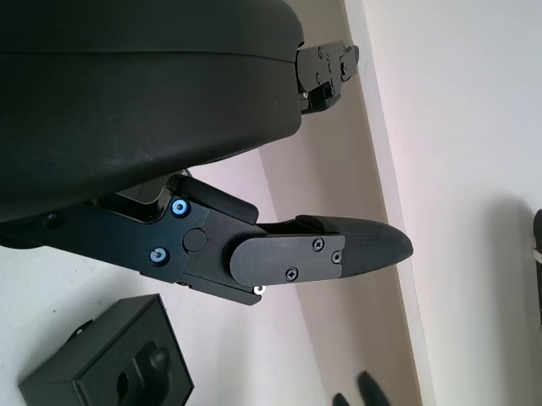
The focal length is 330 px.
**What's the z-distance of the box @ (109, 364) from the camera?**
195 millimetres

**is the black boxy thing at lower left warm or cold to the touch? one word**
Unknown

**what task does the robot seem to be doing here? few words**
unclear, no grasp in view

**Compute the depth of the spot at pixel (459, 183) in camera coordinates.**
624 millimetres

**Order the spot at pixel (507, 354) and the spot at pixel (30, 346) by distance to the camera: which is closest?**
the spot at pixel (30, 346)

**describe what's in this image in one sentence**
A close-up of a black robotic hand with jointed fingers over a pale surface, with a black boxy object at lower left and a beige band running beside a white area.

